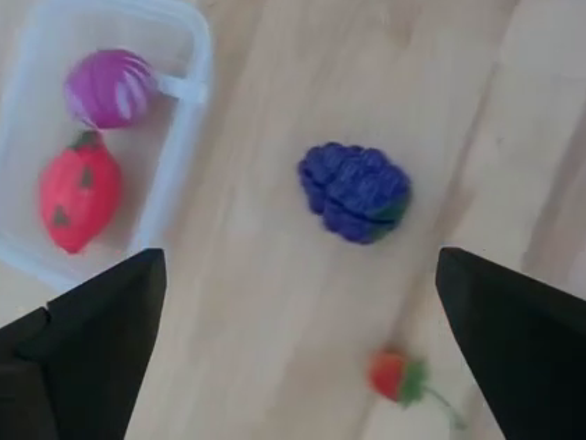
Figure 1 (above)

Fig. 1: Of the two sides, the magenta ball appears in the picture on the left.
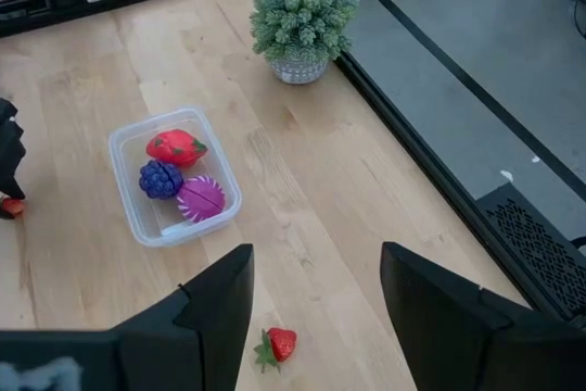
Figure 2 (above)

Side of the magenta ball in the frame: left.
